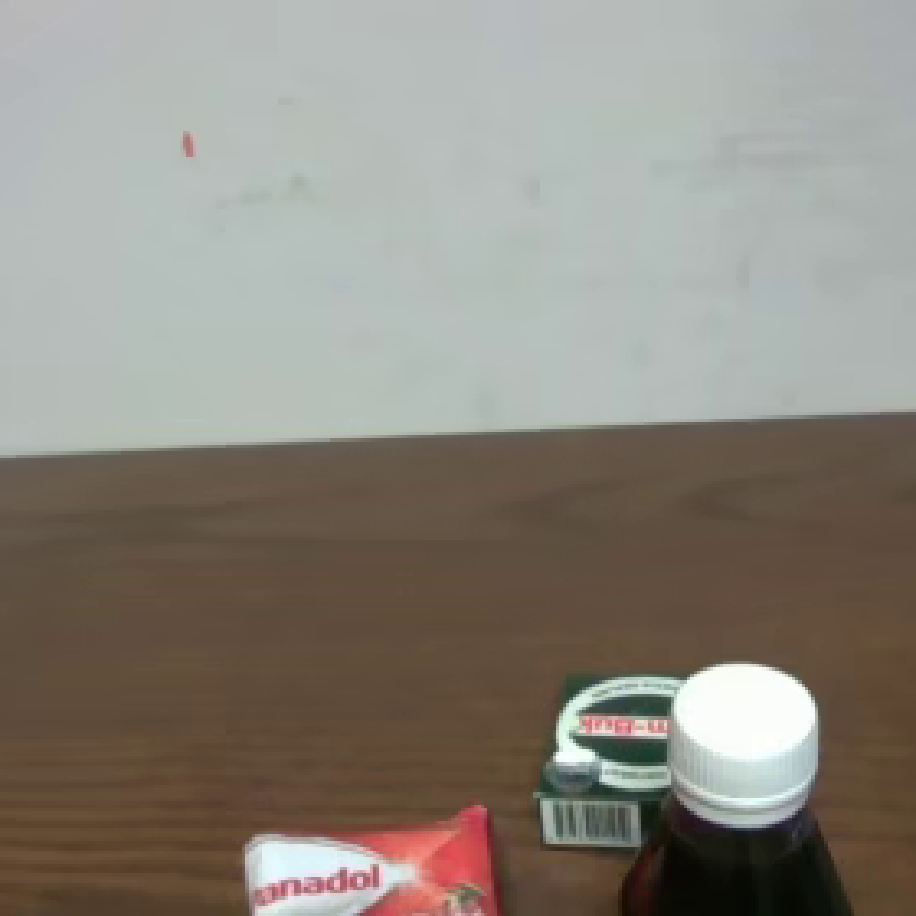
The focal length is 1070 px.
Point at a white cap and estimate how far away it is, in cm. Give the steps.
Position in the image: (740, 708)
Endpoints: (742, 665), (742, 826)
Span in pixels = 826 - 665 = 161 px
Real span ≈ 3.3 cm
Depth = focal length * real span / span in pixels = 1070 * 3.3 / 161 = 21.9 cm
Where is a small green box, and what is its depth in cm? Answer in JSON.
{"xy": [600, 790], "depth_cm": 32.5}
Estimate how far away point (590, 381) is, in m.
0.605
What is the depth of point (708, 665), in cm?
41.5
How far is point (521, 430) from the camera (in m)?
0.621
